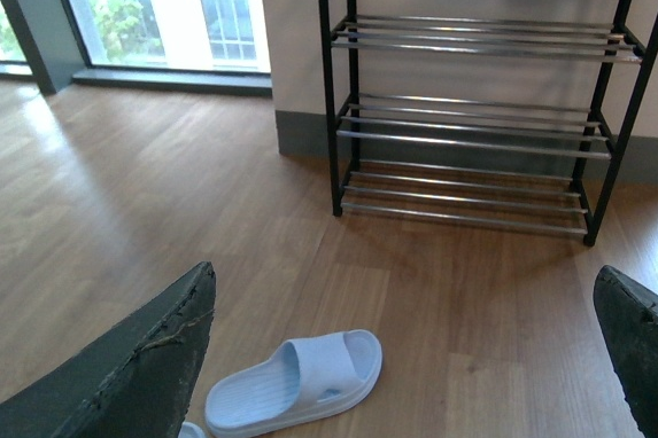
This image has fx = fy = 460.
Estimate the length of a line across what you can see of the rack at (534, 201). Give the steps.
True span ≈ 50.5 cm
Opposite edges: (324, 69), (651, 69)
Span in the image = 651 - 324 = 327 px
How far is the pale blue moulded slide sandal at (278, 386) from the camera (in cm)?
61.6
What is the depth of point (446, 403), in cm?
61.7
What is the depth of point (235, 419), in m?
0.591
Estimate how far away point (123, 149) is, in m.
1.212
